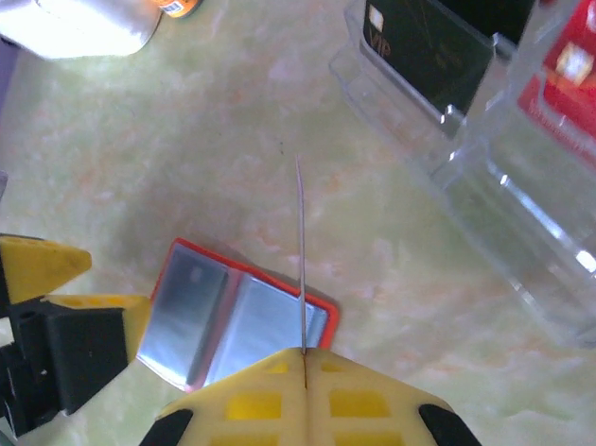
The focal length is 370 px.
Tell me the distance between the point at 559,419 and the point at 553,51. [cm] Just the number.
Answer:
16.1
How far is the point at 553,51 from me, looking through this camera (cm)? Just the number.
Answer:
13.5
Camera-to-point at 531,47 range (cm)? Just the number.
Answer:
14.6
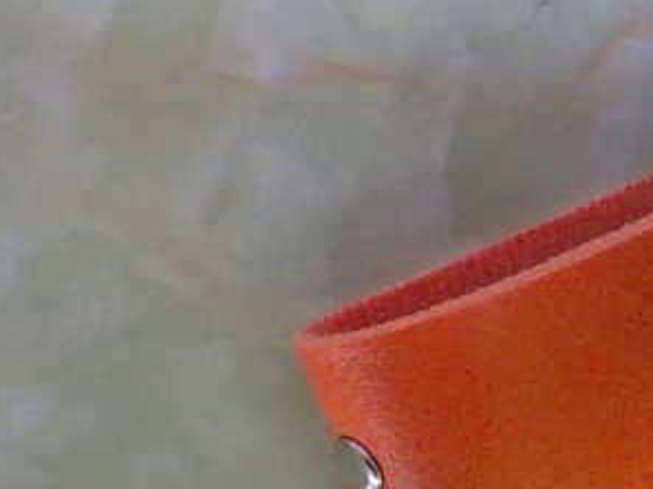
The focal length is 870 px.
Tell me the distance between the point at 528,379 and the point at 448,144. [cm] Just the number.
Answer:
2.6
How far is the point at 93,221 from me, looking through this camera (cm)? Just the number.
Answer:
8.8
Camera-to-point at 422,109 range (cm)? Just the number.
Answer:
9.4
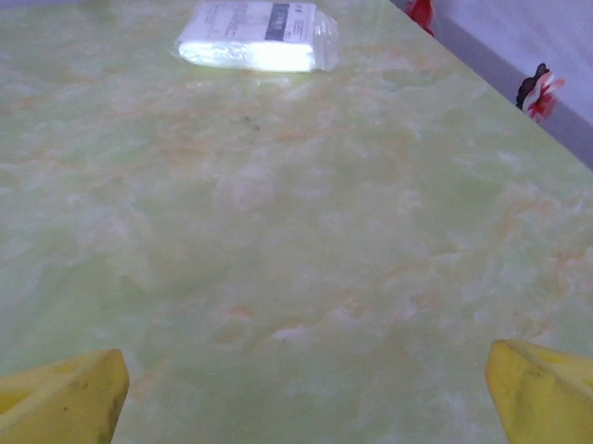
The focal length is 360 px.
Tell me the distance between the point at 219,161 and the point at 513,166. [cm] Just the number.
Answer:
18.0
How far is the point at 121,155 from me, looking through this camera (cm)? Just the number.
Answer:
21.2
Camera-to-point at 175,123 range (cm)? Just the number.
Answer:
23.1
